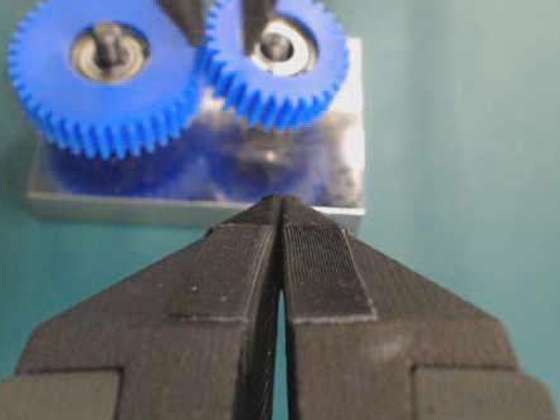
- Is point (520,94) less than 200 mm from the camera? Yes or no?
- No.
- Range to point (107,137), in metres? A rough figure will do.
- Approximately 0.32 m.
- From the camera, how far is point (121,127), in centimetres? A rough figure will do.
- Approximately 31 cm.
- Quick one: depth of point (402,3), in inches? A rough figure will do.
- Approximately 17 in.
